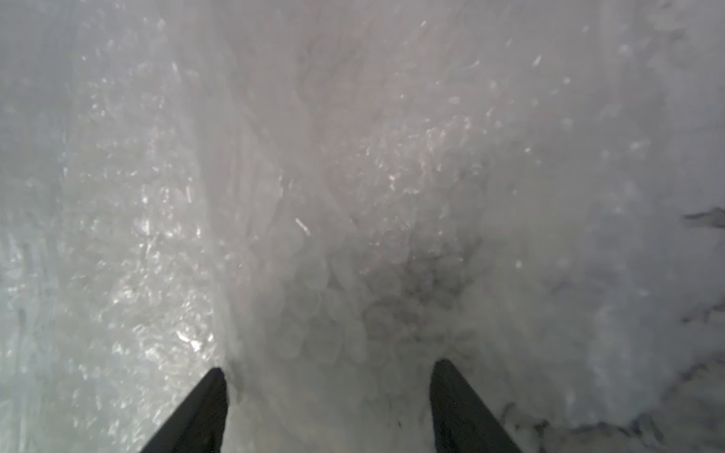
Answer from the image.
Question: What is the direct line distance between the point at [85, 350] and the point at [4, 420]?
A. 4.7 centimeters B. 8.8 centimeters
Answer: A. 4.7 centimeters

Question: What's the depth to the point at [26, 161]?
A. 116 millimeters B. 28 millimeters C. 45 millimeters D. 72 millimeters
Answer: A. 116 millimeters

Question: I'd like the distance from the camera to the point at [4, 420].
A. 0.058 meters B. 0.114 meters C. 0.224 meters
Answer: B. 0.114 meters

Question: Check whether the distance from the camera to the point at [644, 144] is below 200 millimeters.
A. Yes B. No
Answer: A. Yes

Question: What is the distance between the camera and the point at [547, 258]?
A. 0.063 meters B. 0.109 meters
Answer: B. 0.109 meters

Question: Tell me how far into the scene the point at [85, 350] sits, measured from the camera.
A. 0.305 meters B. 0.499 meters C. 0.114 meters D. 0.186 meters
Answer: C. 0.114 meters

